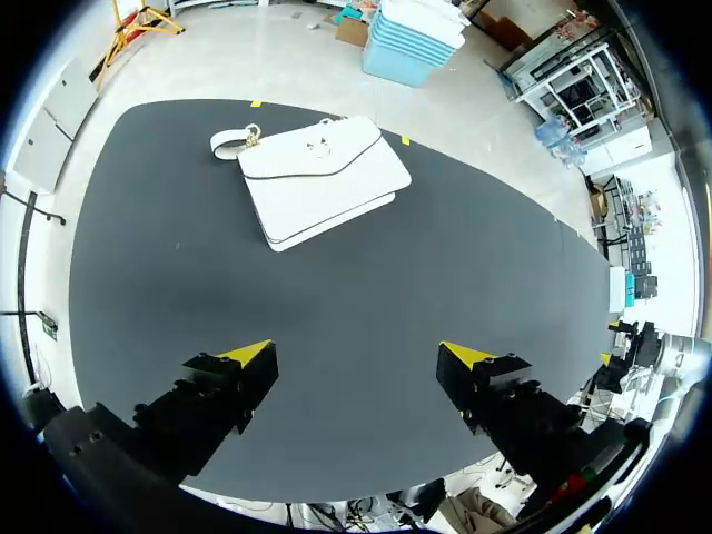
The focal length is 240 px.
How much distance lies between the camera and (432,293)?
0.36m

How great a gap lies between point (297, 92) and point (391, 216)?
4.675 feet

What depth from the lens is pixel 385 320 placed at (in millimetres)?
336

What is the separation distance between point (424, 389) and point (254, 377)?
0.34m

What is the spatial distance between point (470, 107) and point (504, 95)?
48.72 inches

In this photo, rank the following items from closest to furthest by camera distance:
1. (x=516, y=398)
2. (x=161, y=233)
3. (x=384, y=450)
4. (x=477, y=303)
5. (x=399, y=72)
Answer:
1. (x=516, y=398)
2. (x=161, y=233)
3. (x=384, y=450)
4. (x=477, y=303)
5. (x=399, y=72)

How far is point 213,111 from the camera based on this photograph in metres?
0.29

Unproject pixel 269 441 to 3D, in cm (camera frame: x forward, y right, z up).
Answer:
(26.1, -12.8, -26.2)

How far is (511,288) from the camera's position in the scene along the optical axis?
430 mm

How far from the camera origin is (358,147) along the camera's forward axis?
282mm

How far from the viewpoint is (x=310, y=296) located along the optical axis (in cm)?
30.8

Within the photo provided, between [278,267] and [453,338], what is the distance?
30.5cm

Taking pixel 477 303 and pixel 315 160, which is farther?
pixel 477 303

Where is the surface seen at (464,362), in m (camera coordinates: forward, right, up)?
(0.084, 0.045, -0.040)

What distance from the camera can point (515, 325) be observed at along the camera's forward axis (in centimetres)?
42.7

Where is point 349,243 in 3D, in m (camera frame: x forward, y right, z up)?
(0.333, -0.008, 0.031)

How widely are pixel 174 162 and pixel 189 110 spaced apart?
11.5cm

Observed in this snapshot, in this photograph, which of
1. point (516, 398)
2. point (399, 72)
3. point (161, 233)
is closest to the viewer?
point (516, 398)

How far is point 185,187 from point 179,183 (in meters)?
0.01

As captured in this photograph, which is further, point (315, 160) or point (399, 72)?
point (399, 72)

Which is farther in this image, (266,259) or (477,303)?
(477,303)

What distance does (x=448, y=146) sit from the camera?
1.54 metres

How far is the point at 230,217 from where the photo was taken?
28.6 centimetres
